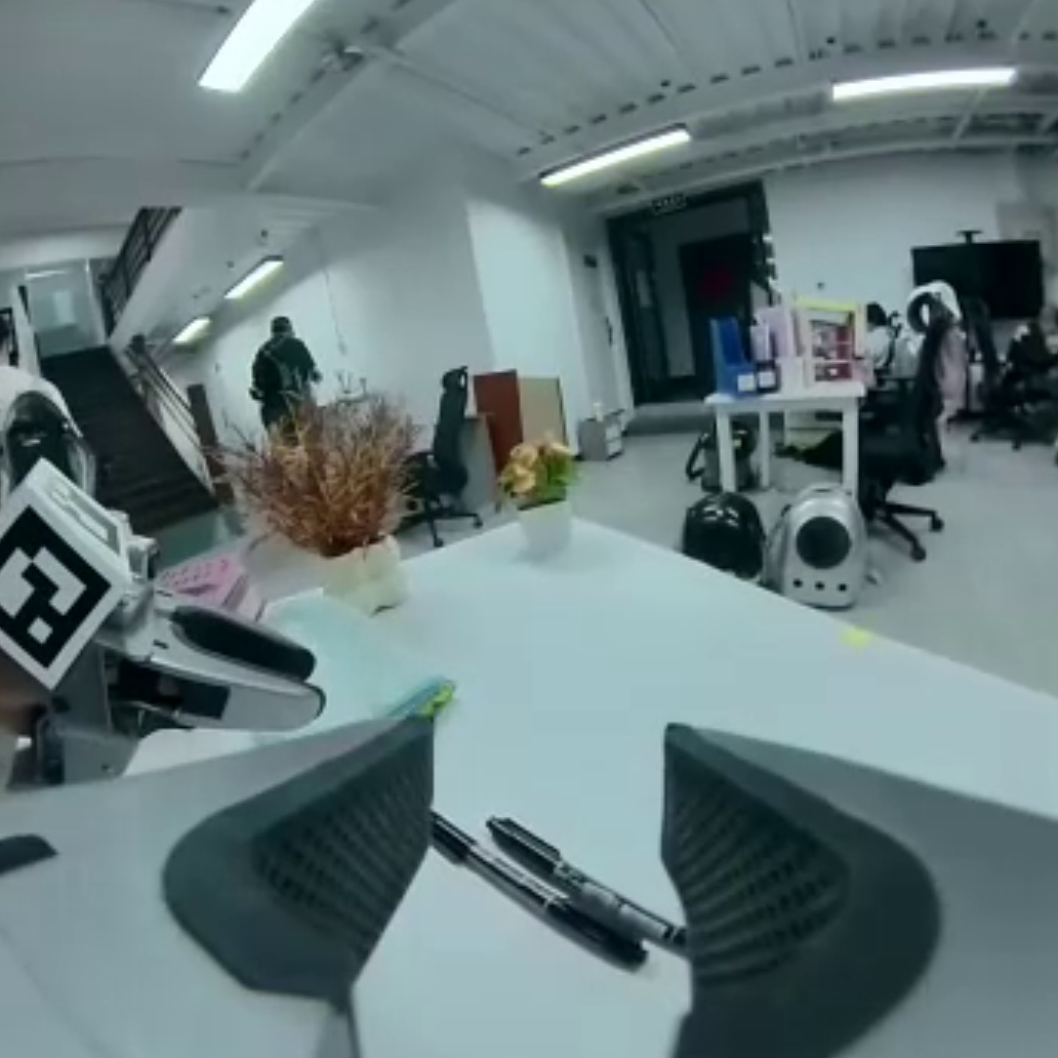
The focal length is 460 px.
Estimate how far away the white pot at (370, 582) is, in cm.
51.8
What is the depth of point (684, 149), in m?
3.349
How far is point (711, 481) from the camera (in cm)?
301.7
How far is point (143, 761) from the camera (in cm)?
29.5
